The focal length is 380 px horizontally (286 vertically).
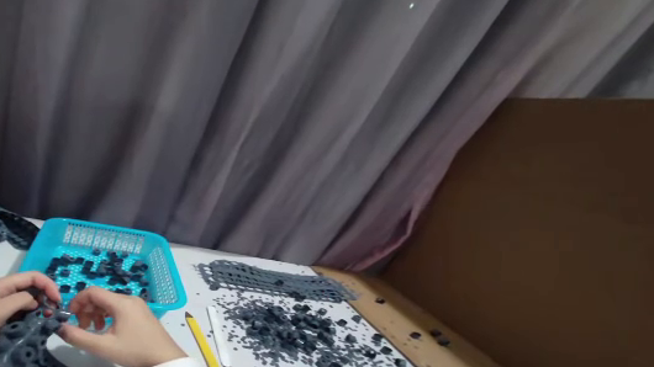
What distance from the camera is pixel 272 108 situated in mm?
735

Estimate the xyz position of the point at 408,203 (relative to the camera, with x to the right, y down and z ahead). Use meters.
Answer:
(0.156, 0.062, 0.923)

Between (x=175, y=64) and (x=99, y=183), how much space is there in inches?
12.08

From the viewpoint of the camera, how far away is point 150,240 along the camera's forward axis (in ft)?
2.018

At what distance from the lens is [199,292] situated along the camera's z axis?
0.571 meters

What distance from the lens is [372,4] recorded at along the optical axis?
74.9 centimetres

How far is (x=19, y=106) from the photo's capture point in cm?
52.5

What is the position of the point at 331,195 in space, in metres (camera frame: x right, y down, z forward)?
(0.007, 0.033, 0.869)

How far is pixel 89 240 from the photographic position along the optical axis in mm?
563

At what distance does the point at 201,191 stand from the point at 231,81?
0.253 m

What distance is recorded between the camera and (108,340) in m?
0.256

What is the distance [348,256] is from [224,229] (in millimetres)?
311

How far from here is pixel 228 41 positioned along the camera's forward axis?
631 millimetres

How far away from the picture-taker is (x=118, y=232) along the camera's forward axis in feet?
1.957

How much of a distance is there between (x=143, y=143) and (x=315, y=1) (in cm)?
38.7

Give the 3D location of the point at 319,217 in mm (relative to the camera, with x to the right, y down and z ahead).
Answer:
(-15, 98, 886)
